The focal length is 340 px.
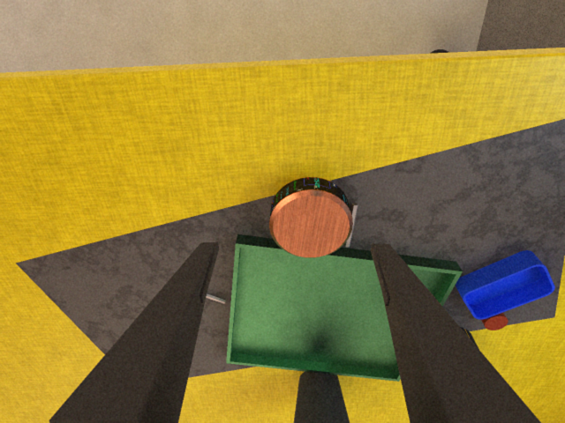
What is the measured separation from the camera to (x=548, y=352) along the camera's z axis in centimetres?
50.0

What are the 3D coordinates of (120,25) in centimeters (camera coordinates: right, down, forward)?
(-48.6, -55.8, 103.0)

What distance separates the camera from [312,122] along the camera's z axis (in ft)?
1.059

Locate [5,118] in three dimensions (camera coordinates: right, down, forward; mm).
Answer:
(-266, -89, 329)

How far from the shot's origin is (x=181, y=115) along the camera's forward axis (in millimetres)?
323

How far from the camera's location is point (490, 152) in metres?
0.333

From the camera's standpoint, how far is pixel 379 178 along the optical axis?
1.156ft

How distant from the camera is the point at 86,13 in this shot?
1.014 meters

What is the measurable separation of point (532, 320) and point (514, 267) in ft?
0.435

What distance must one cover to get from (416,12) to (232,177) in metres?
0.939

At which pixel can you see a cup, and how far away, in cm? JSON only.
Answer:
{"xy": [320, 399], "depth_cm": 48.8}

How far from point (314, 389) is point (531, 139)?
42.1 cm

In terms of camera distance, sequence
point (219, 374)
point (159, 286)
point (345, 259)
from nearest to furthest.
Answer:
point (345, 259)
point (159, 286)
point (219, 374)

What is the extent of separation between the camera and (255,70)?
11.76 inches

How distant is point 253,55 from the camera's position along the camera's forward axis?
1065 mm

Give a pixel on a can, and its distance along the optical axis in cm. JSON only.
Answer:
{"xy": [310, 218], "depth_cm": 33.9}

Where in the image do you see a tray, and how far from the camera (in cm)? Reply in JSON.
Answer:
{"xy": [318, 309], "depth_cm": 45.9}

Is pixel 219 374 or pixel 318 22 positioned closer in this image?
pixel 219 374

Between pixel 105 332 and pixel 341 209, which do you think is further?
pixel 105 332

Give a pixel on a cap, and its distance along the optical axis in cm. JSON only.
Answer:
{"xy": [495, 322], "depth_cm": 43.6}

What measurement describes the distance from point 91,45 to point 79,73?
3.085 feet
